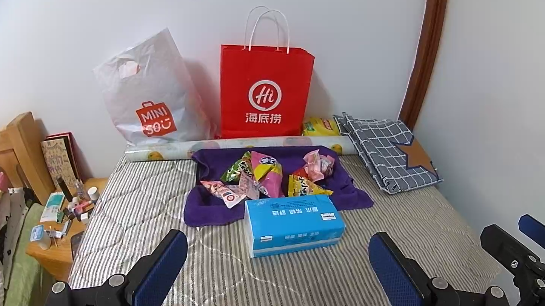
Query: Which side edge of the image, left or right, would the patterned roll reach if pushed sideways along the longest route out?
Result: right
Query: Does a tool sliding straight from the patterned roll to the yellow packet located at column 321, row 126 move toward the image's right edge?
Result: yes
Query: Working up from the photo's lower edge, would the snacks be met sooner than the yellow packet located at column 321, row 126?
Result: yes
